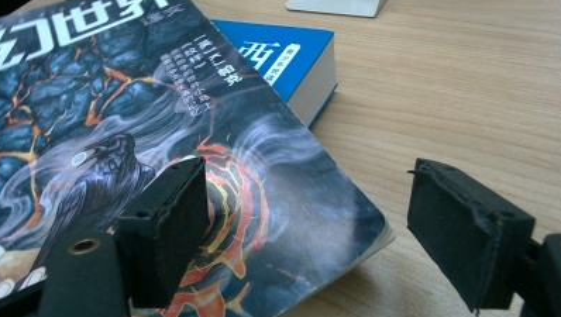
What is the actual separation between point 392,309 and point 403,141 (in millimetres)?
86

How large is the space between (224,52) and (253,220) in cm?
10.2

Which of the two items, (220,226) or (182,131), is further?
(182,131)

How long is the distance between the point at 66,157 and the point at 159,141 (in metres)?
0.042

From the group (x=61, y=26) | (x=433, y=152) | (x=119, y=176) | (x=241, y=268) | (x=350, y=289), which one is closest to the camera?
(x=241, y=268)

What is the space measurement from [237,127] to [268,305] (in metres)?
0.061

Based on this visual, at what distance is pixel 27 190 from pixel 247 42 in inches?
4.89

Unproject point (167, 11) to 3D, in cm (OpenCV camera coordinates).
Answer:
(-7.3, -9.5, 19.7)

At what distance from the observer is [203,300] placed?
0.079m

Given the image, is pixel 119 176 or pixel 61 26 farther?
pixel 61 26

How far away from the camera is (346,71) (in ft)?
0.683

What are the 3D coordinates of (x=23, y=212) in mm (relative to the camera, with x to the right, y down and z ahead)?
(-90, 19, 106)

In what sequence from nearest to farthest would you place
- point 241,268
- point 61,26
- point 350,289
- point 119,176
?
point 241,268 → point 119,176 → point 350,289 → point 61,26

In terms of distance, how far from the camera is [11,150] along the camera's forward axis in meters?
0.136

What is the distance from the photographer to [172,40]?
176mm

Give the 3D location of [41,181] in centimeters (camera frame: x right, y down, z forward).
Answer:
(-9.2, 0.9, 11.7)

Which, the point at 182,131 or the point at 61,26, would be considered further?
the point at 61,26

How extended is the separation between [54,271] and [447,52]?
0.224 meters

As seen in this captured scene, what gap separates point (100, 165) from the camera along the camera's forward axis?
0.380 ft

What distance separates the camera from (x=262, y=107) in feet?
0.384

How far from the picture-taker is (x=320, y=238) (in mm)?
82

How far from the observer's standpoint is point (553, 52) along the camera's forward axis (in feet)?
0.580

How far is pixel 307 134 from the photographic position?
102 millimetres
